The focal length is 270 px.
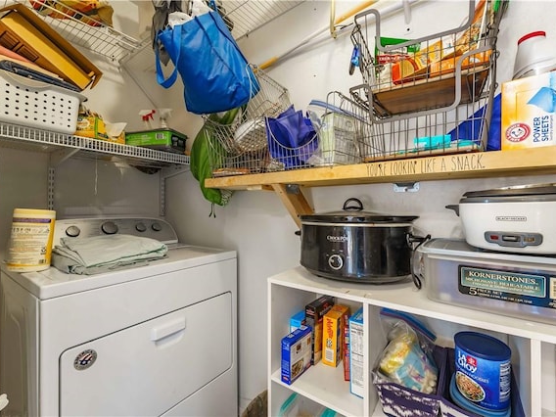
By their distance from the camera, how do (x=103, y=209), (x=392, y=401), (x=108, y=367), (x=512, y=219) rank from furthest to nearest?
1. (x=103, y=209)
2. (x=108, y=367)
3. (x=392, y=401)
4. (x=512, y=219)

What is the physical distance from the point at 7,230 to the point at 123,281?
0.81 metres

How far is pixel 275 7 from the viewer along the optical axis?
1317mm

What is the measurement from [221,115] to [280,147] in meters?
0.42

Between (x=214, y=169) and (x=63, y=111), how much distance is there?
0.60 meters

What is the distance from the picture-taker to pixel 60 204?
1.46 m

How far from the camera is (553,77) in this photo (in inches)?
22.3

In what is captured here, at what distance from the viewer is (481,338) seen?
29.6 inches

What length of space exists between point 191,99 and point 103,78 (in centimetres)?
92

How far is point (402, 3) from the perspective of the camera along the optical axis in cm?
100

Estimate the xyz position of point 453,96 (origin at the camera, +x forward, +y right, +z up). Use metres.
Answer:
(0.79, 0.53, 0.34)

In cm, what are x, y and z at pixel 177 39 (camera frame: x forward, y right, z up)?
(96, -35, 60)

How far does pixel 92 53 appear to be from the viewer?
5.29 feet

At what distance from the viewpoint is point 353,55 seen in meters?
0.87

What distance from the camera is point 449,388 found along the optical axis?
730mm

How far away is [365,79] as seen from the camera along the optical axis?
0.83 meters

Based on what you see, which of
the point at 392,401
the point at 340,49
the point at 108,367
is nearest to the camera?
the point at 392,401

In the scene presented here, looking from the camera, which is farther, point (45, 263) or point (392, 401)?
point (45, 263)

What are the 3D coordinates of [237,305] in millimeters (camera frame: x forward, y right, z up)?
(1541, -229, -557)

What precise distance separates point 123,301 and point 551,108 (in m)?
1.36

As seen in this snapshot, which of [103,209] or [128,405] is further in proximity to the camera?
[103,209]

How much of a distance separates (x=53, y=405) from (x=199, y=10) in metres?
1.39

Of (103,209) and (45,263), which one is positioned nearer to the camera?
(45,263)
